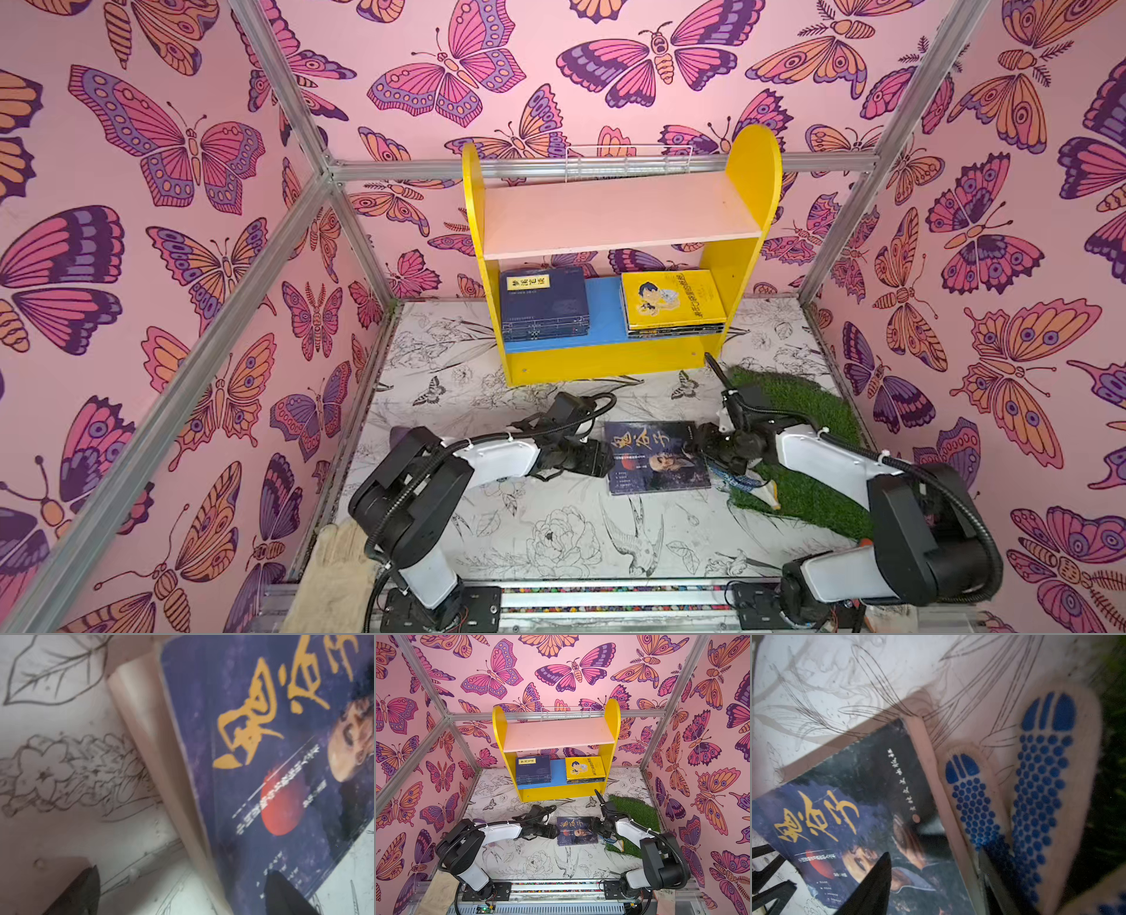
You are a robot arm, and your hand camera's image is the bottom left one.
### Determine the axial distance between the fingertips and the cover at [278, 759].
37 millimetres

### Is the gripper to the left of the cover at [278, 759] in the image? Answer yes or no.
yes

